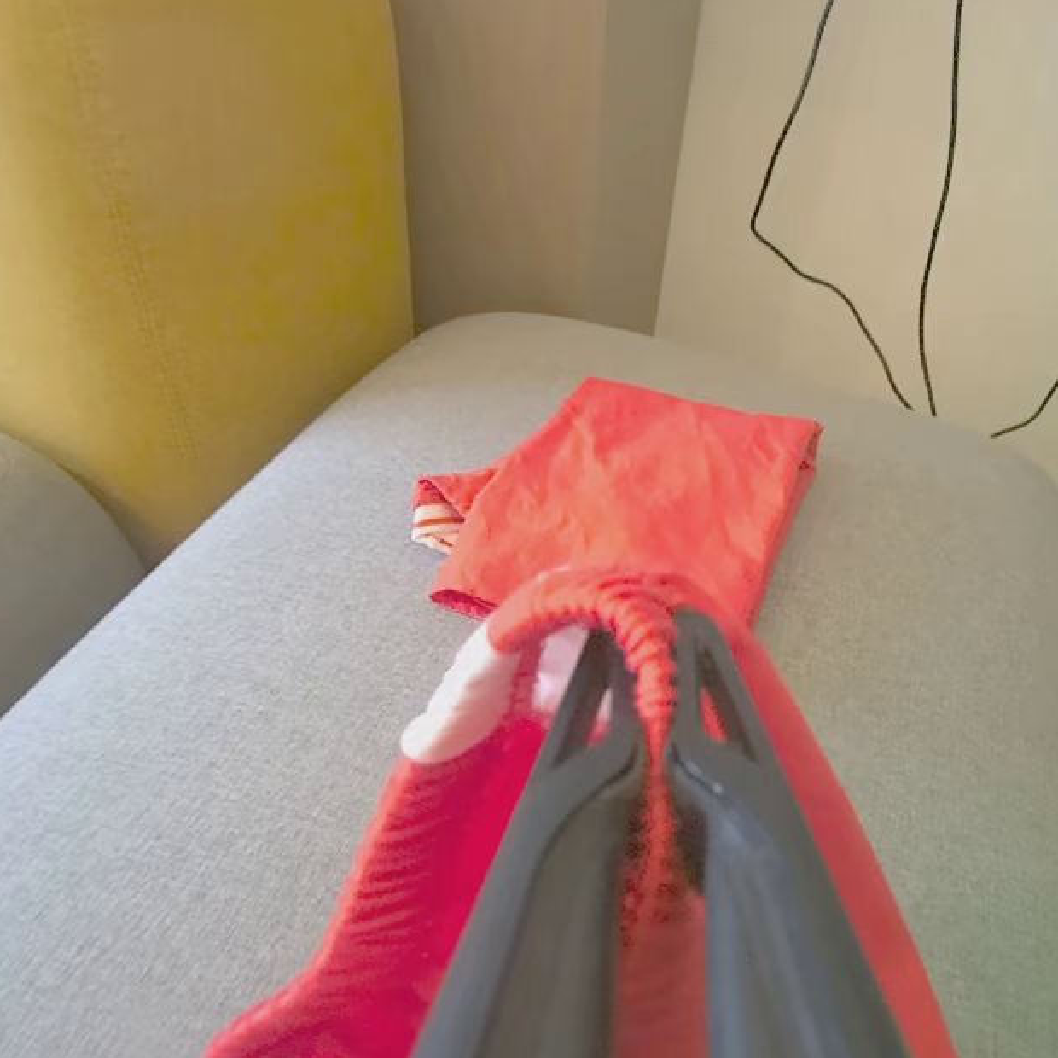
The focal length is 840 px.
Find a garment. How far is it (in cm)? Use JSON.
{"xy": [654, 482], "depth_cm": 45.6}
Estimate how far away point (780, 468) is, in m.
0.47
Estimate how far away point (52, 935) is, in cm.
28.6
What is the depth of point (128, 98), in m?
0.45
